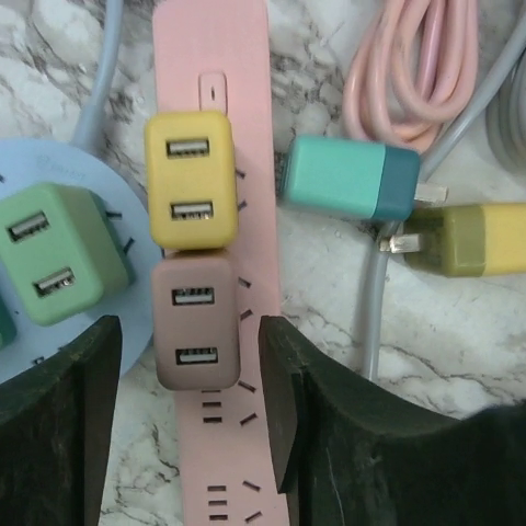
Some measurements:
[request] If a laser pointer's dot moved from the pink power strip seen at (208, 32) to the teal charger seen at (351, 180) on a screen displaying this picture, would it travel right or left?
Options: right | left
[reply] right
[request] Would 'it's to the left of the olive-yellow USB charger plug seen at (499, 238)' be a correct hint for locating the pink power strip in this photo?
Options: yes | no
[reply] yes
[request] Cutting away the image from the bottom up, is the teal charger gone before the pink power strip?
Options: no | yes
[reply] yes
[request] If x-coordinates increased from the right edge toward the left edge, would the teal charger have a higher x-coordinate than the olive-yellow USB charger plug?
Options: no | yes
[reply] yes
